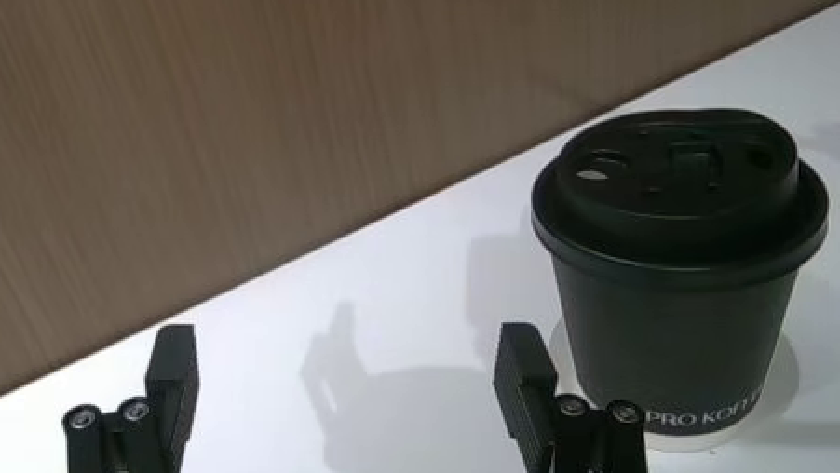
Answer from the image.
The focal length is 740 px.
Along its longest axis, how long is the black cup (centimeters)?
Maybe 11.0 centimeters.

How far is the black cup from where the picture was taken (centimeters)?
About 20.1 centimeters from the camera.

